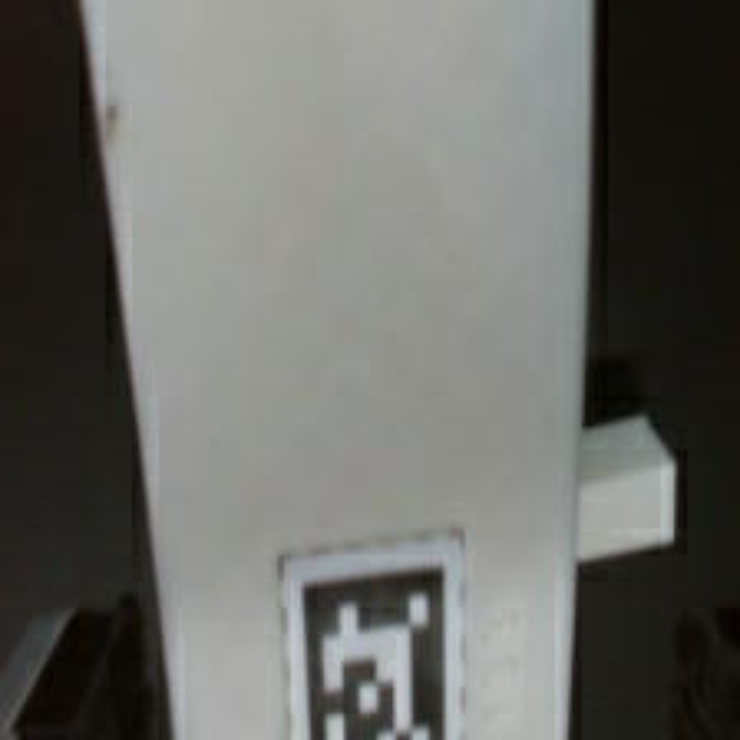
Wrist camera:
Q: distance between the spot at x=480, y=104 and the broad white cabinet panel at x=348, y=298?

roughly 0.8 in

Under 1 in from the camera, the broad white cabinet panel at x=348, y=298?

No.

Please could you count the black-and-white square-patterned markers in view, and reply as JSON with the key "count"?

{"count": 1}

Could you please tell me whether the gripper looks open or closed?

The gripper looks open, with its dark fingers far apart at the lower left and lower right edges.

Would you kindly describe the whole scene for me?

A broad, plain white surface fills the middle of the view, with a black-and-white patterned marker near the bottom and a pale block-like piece sticking out on the right. The background is very dark, and dark gripper fingers show at the lower corners. The picture is somewhat blurry.

